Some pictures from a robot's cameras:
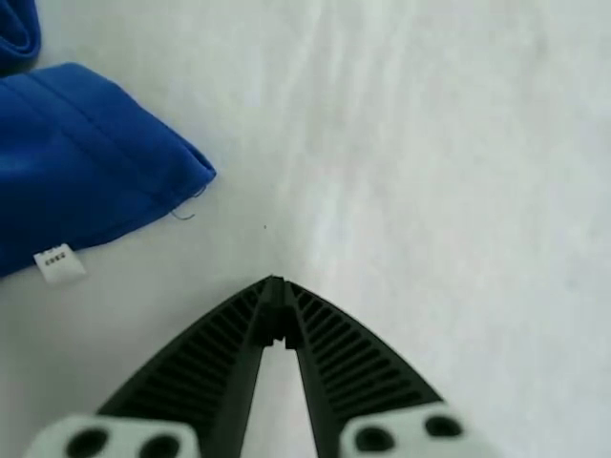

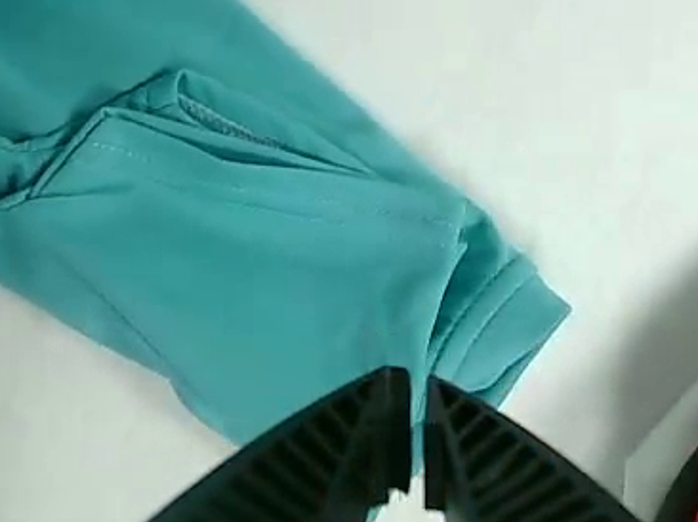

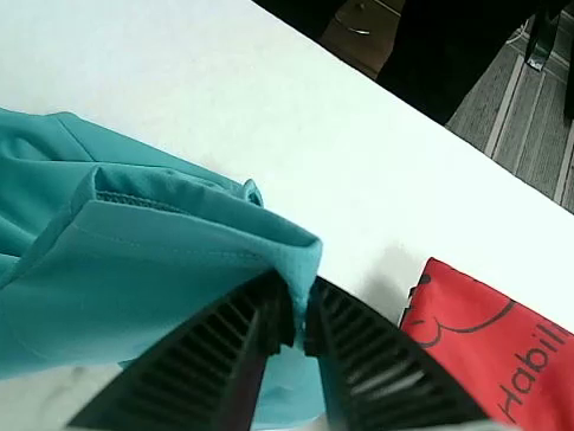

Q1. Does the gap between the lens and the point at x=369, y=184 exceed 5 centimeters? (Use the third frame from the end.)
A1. Yep

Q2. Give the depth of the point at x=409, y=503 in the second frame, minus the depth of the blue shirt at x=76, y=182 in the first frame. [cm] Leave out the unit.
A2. 18.2

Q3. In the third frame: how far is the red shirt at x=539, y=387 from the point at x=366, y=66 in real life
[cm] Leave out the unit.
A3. 100.8

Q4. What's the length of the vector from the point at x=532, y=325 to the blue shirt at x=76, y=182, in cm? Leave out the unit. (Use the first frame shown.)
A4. 13.4

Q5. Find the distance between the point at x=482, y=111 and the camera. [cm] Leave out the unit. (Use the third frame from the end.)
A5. 12.6

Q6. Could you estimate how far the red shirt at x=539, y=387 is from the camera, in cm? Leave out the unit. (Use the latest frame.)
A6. 30.1

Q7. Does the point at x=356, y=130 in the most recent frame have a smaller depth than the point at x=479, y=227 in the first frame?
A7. Nope

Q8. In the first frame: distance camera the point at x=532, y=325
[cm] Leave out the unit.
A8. 12.9

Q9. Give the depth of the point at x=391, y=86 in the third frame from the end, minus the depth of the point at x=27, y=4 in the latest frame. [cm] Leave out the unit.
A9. -24.9

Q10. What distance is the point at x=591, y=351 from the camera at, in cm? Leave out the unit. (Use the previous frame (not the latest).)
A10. 29.8

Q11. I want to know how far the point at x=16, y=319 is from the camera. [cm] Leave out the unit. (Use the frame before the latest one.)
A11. 28.4

